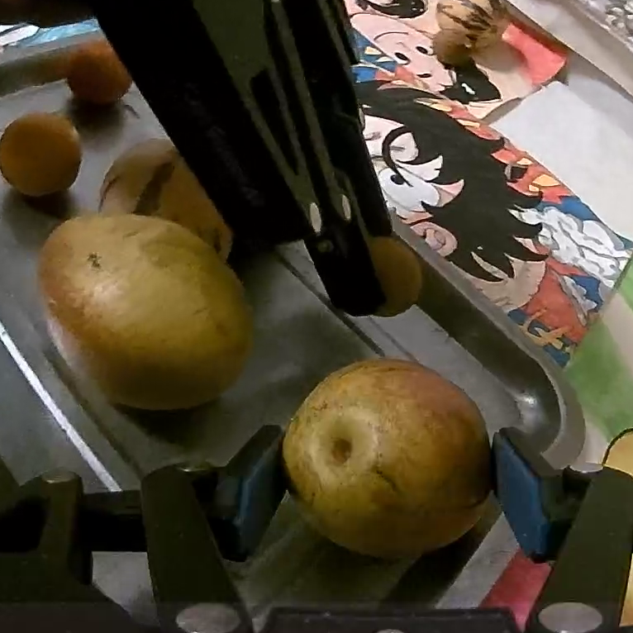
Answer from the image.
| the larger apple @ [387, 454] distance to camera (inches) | 4.7 |
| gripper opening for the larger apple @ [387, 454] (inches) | 1.7 |
